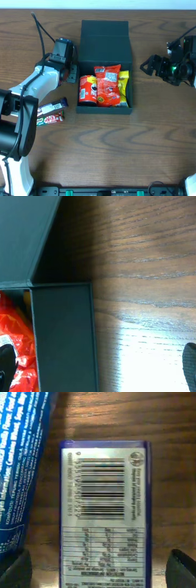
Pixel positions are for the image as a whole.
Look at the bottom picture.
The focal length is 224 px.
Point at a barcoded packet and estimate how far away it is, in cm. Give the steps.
Position in the image: (105, 496)
Endpoints: (59, 523), (150, 523)
Span in pixels = 150 - 59 = 91 px
Physical span ~ 3.7 cm
Distance from the camera = focal length * physical span / span in pixels = 224 * 3.7 / 91 = 9.1 cm
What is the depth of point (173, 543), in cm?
11.1
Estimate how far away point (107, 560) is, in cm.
9.0
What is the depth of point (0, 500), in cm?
7.8
